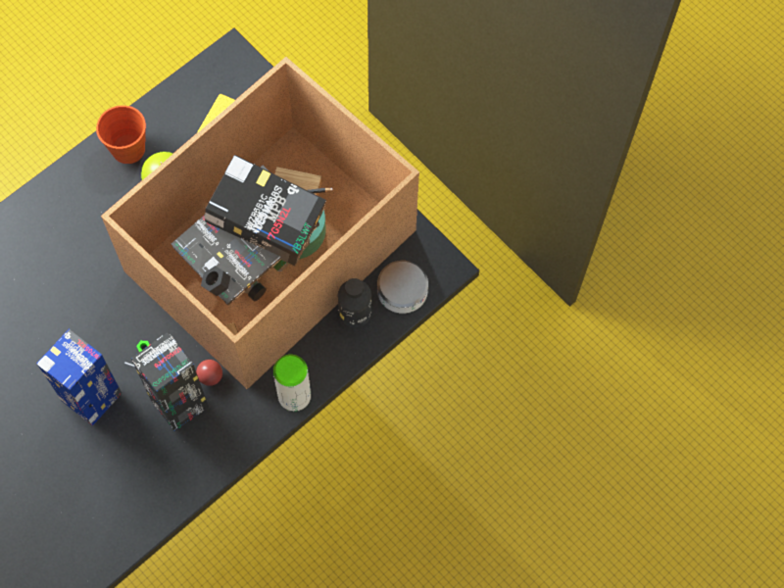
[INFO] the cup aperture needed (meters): 0.09
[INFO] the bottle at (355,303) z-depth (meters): 2.31
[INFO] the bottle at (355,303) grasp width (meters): 0.05
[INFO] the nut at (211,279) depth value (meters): 2.24
